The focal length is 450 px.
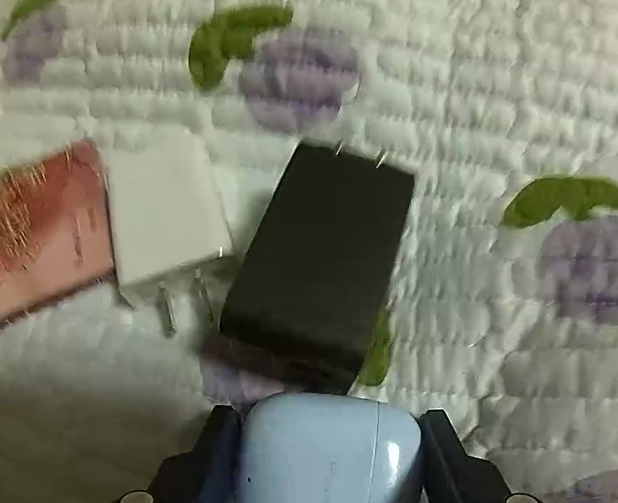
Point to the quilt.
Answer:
(511, 106)

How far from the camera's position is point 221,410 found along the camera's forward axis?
0.109 meters

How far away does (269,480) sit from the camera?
9.8 cm

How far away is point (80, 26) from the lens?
17.8 centimetres

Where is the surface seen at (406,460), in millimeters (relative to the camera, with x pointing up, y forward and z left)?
(-50, 97, -23)

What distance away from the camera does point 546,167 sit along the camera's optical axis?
5.93 inches

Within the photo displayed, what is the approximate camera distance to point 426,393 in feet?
0.408

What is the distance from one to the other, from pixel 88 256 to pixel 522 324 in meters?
0.146

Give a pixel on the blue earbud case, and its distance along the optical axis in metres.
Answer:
[323,486], 0.096 metres

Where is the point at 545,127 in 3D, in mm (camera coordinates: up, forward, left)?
(51, 153, -91)

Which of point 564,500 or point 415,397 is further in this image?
point 415,397

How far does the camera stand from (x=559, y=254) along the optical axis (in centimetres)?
12.4

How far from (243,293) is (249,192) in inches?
2.65

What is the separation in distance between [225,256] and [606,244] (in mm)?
120

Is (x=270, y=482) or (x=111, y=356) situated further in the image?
(x=111, y=356)

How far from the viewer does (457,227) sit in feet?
0.493

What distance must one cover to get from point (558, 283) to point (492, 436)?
50 mm

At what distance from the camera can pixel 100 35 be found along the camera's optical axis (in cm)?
17.7

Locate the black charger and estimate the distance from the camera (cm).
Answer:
(323, 251), 11.5 cm

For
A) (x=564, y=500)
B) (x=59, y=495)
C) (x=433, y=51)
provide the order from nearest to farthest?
(x=564, y=500)
(x=59, y=495)
(x=433, y=51)
